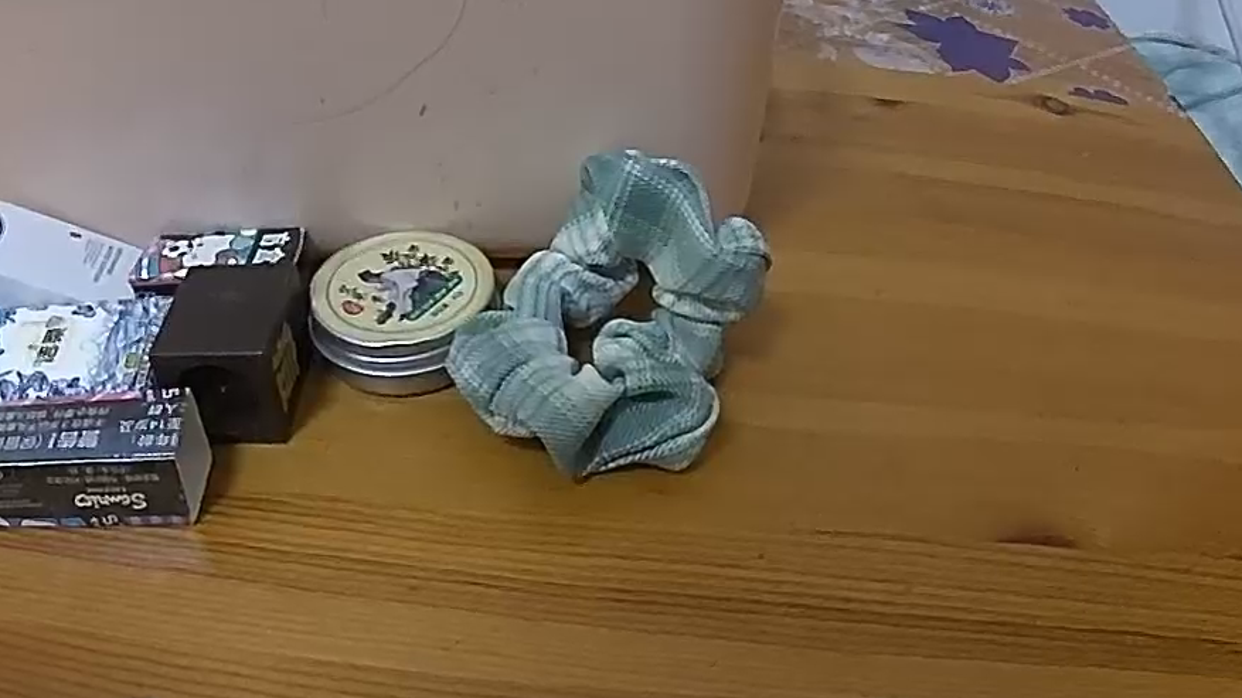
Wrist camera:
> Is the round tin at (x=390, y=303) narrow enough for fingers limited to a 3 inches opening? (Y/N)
Y
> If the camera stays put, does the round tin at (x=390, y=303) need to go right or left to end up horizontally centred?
right
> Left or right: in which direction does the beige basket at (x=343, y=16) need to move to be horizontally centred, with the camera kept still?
right
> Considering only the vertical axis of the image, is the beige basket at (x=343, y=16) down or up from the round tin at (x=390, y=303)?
up
